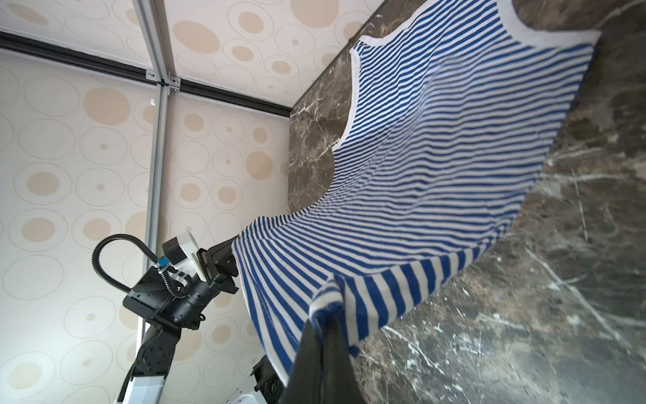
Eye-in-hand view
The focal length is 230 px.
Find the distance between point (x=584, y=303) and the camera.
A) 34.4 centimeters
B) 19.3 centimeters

B

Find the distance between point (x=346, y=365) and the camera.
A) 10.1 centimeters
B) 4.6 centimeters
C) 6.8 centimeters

C

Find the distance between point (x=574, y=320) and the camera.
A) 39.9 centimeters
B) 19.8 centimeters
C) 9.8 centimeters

B

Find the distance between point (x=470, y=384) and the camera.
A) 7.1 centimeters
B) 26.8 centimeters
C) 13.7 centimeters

B

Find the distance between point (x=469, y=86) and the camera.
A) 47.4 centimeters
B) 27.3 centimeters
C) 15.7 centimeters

B

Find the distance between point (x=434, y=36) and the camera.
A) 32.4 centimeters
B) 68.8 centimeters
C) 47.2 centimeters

A

